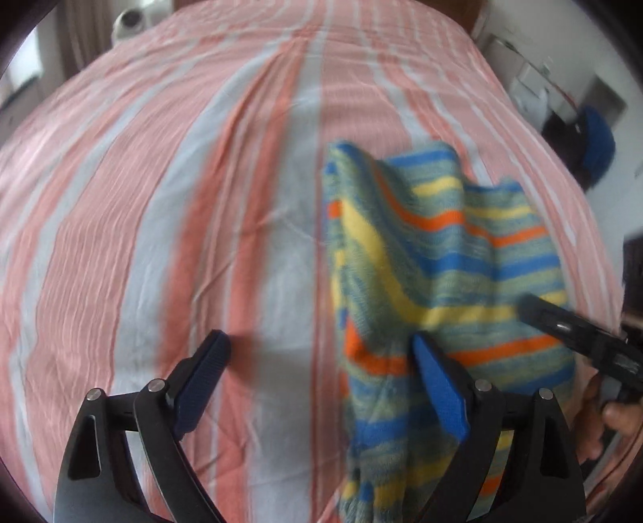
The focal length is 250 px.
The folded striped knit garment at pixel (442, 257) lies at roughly 0.121 meters from the camera.
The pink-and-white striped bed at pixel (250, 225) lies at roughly 0.118 meters from the camera.
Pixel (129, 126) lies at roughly 0.140 meters from the camera.
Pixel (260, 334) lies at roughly 0.097 meters from the camera.
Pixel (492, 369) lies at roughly 0.097 meters from the camera.
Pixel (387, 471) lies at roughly 0.070 meters from the camera.
